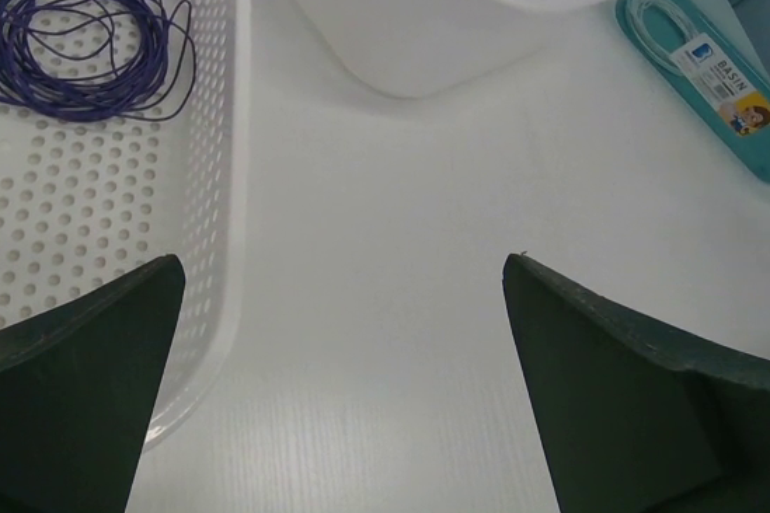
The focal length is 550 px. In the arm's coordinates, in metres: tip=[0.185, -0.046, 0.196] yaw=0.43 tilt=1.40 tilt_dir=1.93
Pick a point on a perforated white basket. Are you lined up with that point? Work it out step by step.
Perforated white basket: pixel (24, 209)
Spot straight below the gripper: (213, 386)
Error right in the image ≈ -0.116 m
Error up in the image ≈ 0.085 m
Image right, in the arm's axes = (cos(yaw), sin(yaw)) = (cos(0.43), sin(0.43)) = (0.909, 0.417)
Image up, in the arm's axes = (-sin(yaw), cos(yaw)) = (-0.417, 0.909)
Move = error right · image right + error up · image up = -0.116 · (0.909, 0.417) + 0.085 · (-0.417, 0.909) = (-0.141, 0.029) m
Goal = tip + move = (0.185, -0.046) + (-0.141, 0.029) = (0.044, -0.017) m
Length of the move = √((-0.141)² + 0.029²) = 0.144 m
Lined up (within 0.02 m)? 0.144 ≥ 0.02, so no
